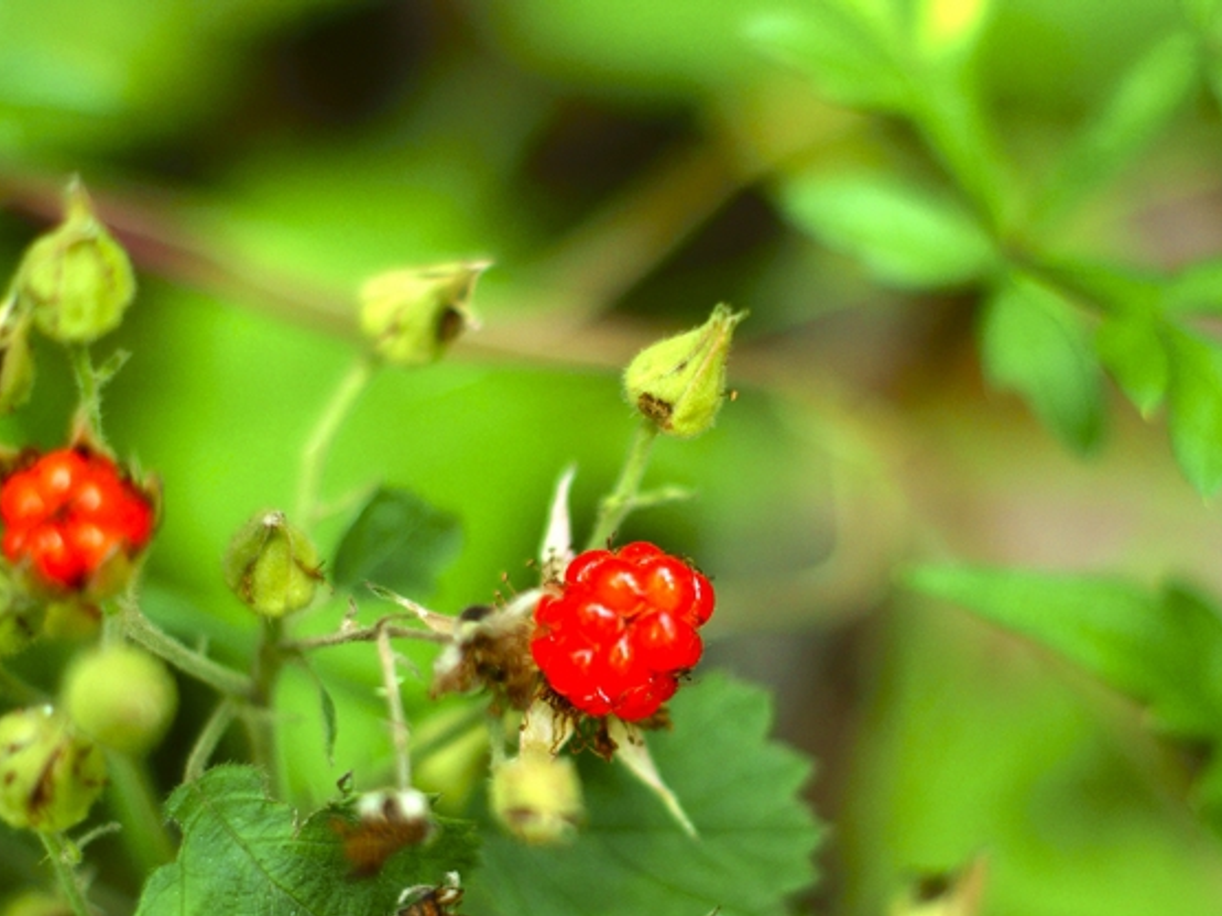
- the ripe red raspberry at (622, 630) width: 1.0 centimetres
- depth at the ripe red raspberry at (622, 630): 11.9 centimetres
